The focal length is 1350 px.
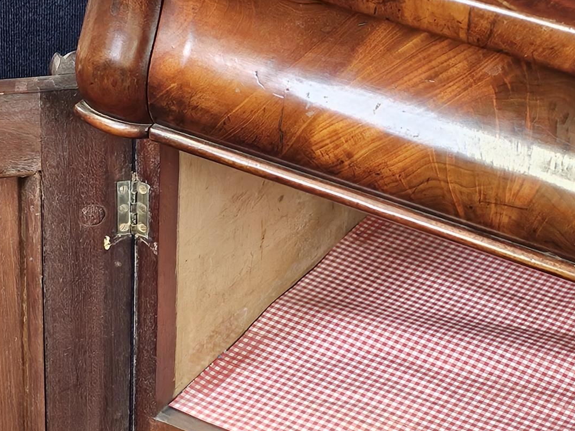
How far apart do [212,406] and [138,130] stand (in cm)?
36

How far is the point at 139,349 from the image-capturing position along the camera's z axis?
1296mm

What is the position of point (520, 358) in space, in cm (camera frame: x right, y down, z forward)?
(25, 15, 143)

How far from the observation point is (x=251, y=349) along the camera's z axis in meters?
1.42

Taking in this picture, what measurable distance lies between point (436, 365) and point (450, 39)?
0.57m

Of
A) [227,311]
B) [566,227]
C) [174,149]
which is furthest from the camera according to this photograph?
[227,311]

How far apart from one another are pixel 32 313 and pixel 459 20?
0.55 meters

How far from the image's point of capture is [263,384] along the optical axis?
137cm

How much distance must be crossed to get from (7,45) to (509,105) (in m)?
1.22

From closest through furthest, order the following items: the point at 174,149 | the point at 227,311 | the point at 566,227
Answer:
1. the point at 566,227
2. the point at 174,149
3. the point at 227,311

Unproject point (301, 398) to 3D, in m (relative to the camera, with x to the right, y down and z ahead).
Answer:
(0.01, 0.18, 1.35)

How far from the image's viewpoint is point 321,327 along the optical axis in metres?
1.45

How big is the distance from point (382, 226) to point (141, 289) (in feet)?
1.47

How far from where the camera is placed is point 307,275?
1.54 metres

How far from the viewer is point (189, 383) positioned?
4.49 ft

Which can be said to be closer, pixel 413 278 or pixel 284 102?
pixel 284 102

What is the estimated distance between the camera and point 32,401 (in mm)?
1292

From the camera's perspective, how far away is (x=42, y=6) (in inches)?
76.9

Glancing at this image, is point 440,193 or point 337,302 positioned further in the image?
point 337,302

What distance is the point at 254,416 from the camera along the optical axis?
4.35 ft

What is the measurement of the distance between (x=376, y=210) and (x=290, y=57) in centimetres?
13

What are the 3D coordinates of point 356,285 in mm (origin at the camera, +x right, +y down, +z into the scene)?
(78, 79, 1529)

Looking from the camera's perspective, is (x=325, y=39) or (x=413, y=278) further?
(x=413, y=278)
